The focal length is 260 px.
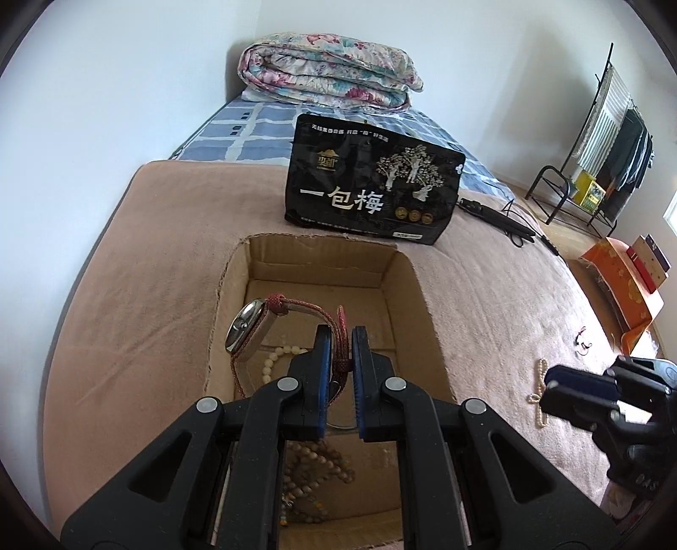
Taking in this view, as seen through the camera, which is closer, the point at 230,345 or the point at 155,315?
the point at 230,345

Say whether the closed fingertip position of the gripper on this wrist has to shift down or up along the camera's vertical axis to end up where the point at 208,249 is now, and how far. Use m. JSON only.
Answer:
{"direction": "up", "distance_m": 0.056}

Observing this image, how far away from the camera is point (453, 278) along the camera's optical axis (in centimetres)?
35.2

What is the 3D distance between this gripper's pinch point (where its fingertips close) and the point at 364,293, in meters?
0.17

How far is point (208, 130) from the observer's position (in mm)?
593

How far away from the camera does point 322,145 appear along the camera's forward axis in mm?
297

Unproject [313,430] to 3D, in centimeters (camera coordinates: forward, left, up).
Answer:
(6.5, 0.8, -4.8)

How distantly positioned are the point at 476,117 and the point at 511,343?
175.7 cm

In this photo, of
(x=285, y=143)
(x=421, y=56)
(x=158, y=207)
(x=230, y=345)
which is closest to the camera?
(x=230, y=345)

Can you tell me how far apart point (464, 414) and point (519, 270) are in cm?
46.6

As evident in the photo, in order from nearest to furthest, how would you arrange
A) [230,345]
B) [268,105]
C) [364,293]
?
[230,345]
[364,293]
[268,105]

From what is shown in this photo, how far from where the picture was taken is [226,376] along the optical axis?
0.590 feet

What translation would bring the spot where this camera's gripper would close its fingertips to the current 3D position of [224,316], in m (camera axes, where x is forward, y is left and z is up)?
(0.063, 0.092, -0.006)

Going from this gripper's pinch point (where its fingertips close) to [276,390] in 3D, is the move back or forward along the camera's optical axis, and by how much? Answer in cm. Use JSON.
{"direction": "back", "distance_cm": 5.4}

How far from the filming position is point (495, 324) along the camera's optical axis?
12.16 inches

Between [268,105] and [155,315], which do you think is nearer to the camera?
[155,315]

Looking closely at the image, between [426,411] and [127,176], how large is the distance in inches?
20.15

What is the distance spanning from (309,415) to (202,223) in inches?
12.93

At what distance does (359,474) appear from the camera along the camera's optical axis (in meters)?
0.16

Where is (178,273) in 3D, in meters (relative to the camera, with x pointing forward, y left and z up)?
(0.261, 0.187, -0.007)

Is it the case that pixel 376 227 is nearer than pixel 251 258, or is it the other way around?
pixel 251 258

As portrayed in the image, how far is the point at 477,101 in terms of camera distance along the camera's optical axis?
131.7cm

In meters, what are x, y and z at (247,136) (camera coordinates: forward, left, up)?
(0.584, 0.236, 0.334)

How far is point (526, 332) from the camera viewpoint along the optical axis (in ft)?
1.01

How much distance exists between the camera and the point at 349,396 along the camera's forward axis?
214 mm

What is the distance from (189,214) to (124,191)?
0.529 ft

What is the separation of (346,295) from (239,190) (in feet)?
0.82
